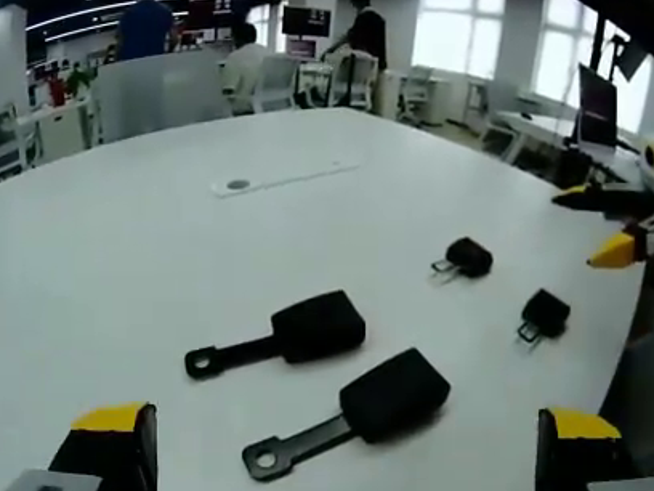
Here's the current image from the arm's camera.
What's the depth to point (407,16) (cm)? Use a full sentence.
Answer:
The distance between the lens and point (407,16) is 478.4 centimetres.
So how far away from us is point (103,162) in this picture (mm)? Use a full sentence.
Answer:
Point (103,162) appears at a camera distance of 709 millimetres.
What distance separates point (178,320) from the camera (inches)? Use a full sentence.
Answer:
Point (178,320) lies at roughly 12.1 inches from the camera.
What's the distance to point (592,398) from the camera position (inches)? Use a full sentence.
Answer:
The distance between the lens and point (592,398) is 9.0 inches.
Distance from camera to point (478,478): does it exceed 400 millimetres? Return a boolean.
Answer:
False
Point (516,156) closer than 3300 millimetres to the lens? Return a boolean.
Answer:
True
